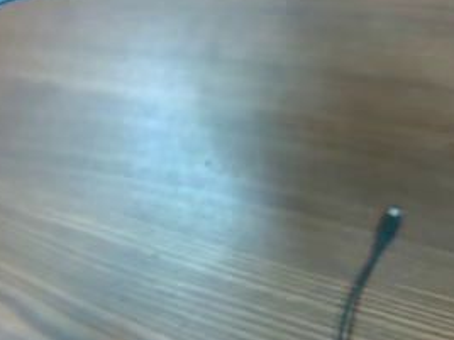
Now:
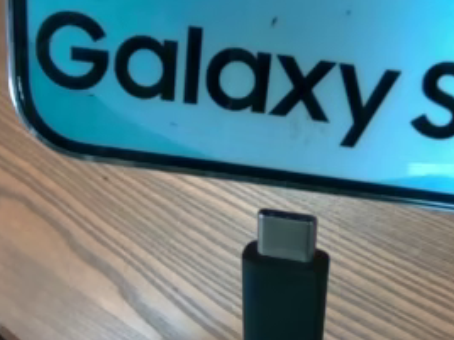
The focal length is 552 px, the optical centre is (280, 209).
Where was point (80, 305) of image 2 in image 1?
out of view
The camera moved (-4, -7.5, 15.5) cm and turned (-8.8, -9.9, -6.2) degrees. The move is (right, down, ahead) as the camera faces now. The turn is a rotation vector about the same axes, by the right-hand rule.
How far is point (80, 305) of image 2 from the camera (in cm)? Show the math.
Match in image 1: out of view, so can't triangulate
Depth ≈ 47.8 cm
